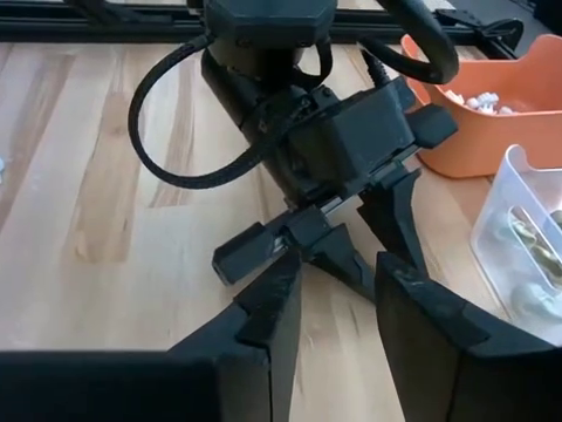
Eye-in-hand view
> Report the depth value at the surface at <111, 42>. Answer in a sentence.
The range from the camera to the surface at <111, 42> is 0.477m.
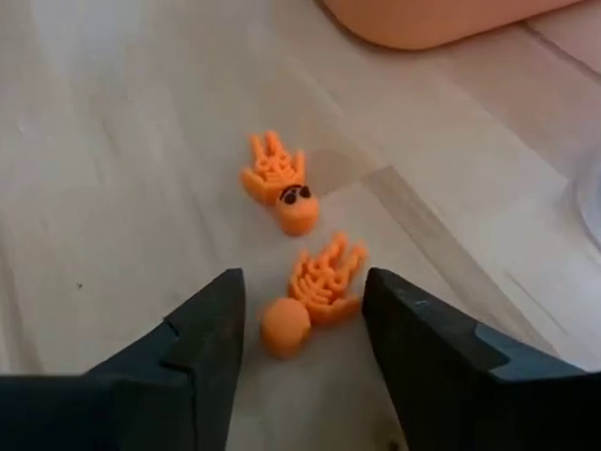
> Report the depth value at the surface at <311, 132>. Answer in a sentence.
The range from the camera to the surface at <311, 132> is 0.141m.
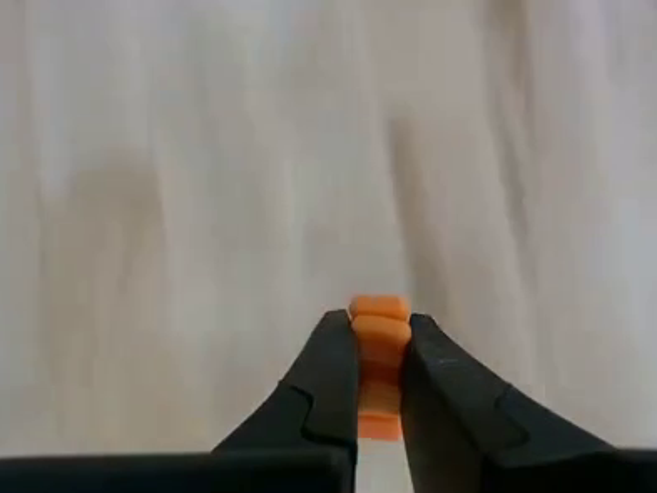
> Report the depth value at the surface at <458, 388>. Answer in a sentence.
The range from the camera to the surface at <458, 388> is 0.074m.
